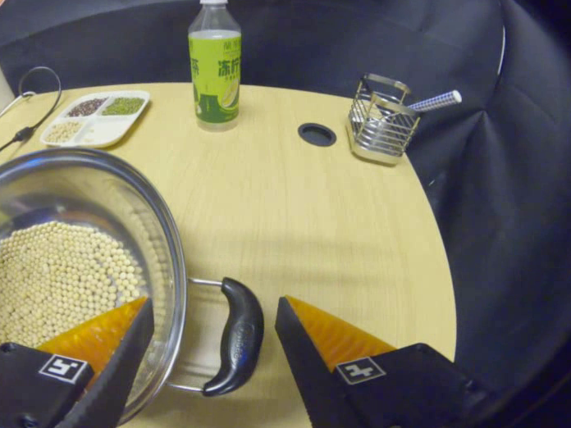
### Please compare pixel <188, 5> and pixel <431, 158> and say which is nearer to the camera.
pixel <188, 5>

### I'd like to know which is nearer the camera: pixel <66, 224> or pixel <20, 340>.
pixel <20, 340>

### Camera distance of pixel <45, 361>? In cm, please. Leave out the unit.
4.6

